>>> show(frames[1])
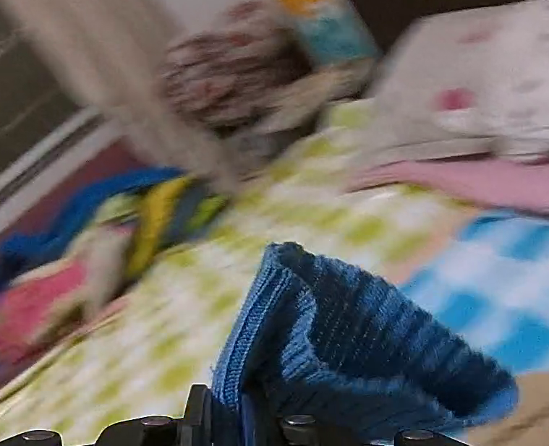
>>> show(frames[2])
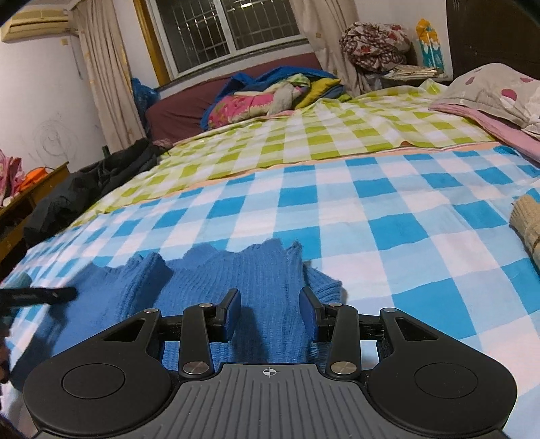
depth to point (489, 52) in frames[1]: 61.9 centimeters
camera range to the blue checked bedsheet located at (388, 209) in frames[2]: 27.4 centimeters
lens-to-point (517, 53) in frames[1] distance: 56.2 centimeters
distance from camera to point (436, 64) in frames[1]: 69.3 centimeters
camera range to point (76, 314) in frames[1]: 159.8 centimeters
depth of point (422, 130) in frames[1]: 69.4 centimeters
